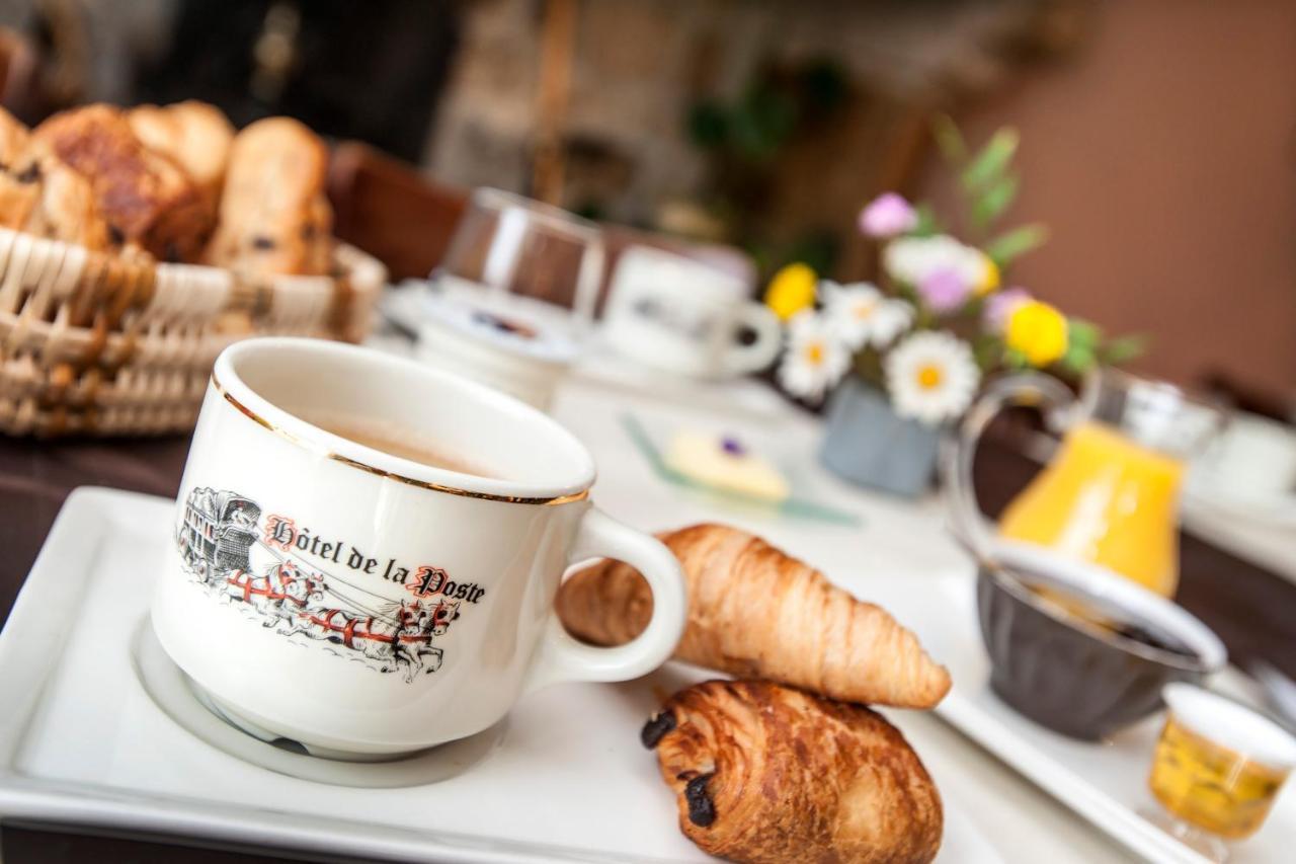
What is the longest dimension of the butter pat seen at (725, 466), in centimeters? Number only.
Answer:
5.2
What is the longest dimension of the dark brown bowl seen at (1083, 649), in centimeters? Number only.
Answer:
7.4
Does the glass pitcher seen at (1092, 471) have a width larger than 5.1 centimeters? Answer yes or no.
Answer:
yes
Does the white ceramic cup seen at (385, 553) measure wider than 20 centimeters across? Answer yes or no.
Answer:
no
